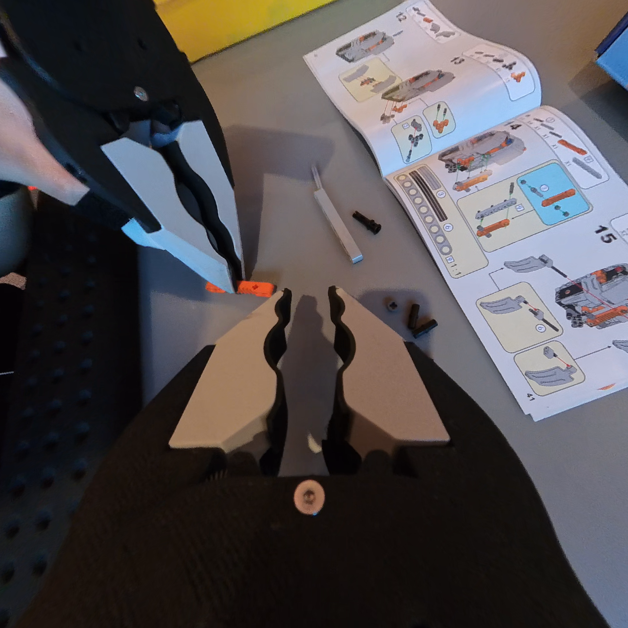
From the viewpoint of this photo, pixel (x=25, y=256) is 26.3 centimeters away.
The camera is separated from pixel (x=361, y=42) by 25.6 centimeters.
Measured from the camera, pixel (x=9, y=365) sits behind pixel (x=172, y=340) by 3.1 centimeters.
A straight line from pixel (x=470, y=217) to pixel (x=25, y=256) would be 40.3 centimeters long.
The estimated depth of pixel (x=419, y=210) from the camera is 18.3 centimeters.
